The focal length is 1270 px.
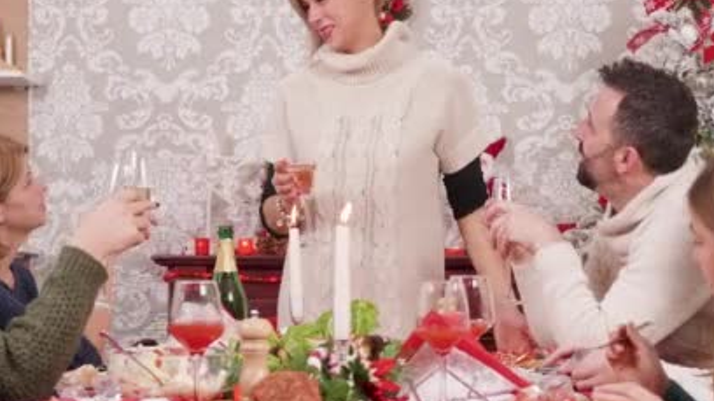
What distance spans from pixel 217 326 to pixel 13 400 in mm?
332

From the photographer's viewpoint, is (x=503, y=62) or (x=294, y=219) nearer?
(x=294, y=219)

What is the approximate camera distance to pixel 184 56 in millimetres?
5233

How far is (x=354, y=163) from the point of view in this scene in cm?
326

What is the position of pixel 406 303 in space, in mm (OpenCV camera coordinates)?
(129, 268, 3307)

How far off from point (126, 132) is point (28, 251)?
2.07 feet

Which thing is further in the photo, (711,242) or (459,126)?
(459,126)

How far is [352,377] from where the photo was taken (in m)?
1.98

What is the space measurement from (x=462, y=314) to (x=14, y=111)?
3.65 m

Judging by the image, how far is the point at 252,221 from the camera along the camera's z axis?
5.11m

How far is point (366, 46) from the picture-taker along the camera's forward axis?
11.0 ft

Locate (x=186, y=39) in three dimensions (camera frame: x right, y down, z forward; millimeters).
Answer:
(-705, -665, 5229)

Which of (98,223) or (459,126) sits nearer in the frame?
(98,223)

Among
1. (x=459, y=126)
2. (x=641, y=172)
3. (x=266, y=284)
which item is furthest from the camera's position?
(x=266, y=284)

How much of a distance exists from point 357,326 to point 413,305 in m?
1.01

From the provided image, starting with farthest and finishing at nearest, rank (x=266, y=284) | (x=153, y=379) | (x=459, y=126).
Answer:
(x=266, y=284) → (x=459, y=126) → (x=153, y=379)

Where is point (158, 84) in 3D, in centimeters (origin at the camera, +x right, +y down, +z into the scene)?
(-82, -48, 524)

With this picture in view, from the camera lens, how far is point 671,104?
262 centimetres

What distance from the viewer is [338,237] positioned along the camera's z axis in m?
2.13

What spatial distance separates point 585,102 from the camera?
5.18m

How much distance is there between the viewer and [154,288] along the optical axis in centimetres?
515

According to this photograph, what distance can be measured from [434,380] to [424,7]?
3.39m

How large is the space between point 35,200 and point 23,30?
254cm
